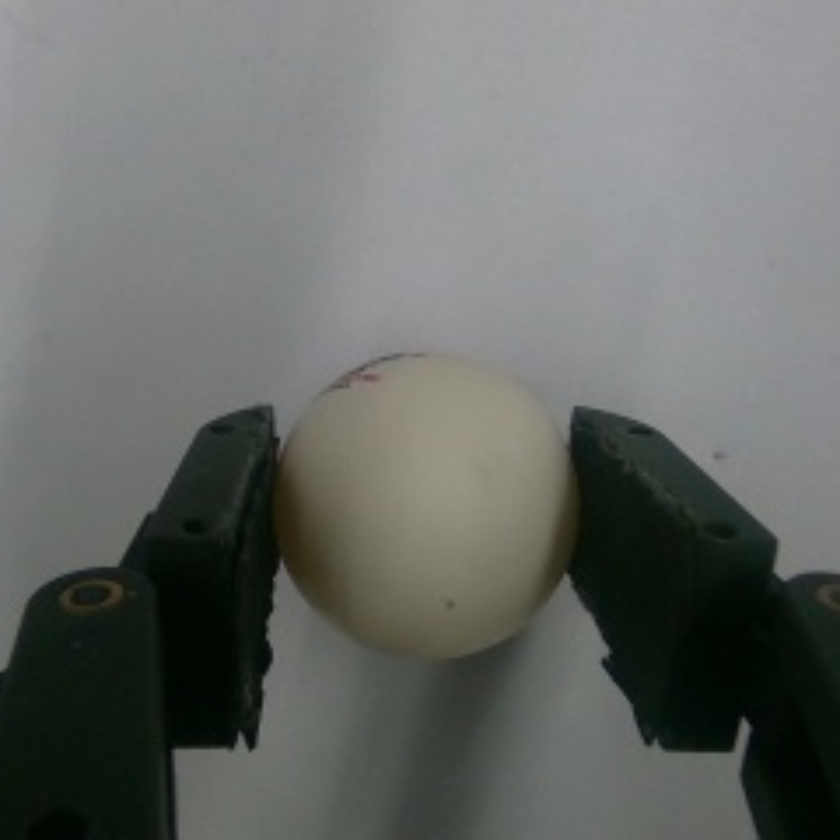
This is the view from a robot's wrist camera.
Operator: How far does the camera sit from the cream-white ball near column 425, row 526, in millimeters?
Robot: ~78 mm.
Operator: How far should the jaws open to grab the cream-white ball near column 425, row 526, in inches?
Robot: ~1.4 in.
